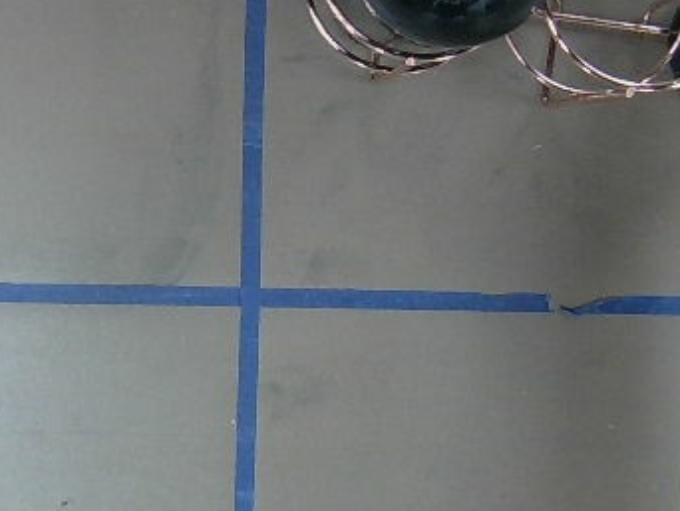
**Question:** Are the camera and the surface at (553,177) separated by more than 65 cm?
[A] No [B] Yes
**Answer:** A

